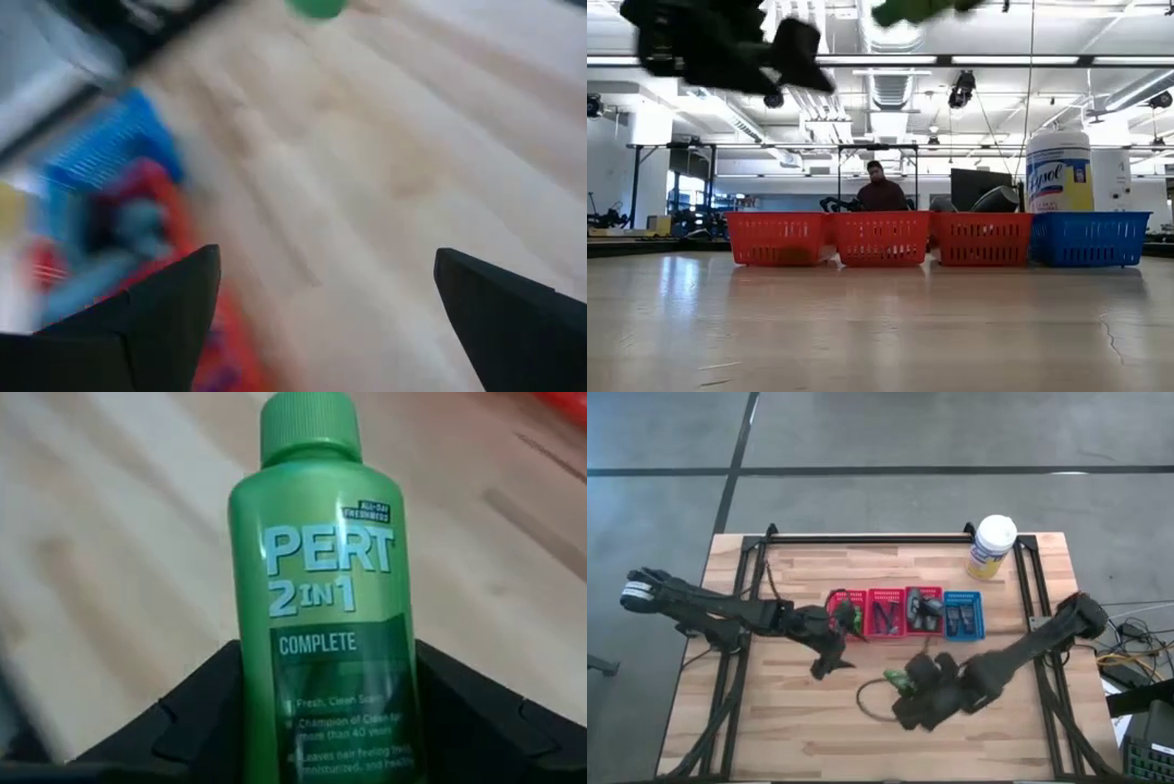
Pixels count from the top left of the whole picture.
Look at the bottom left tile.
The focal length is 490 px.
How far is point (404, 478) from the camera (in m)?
0.29
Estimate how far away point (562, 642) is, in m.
0.26
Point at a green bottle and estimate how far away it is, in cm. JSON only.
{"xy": [326, 617], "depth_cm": 7.6}
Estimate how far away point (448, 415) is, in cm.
29.8
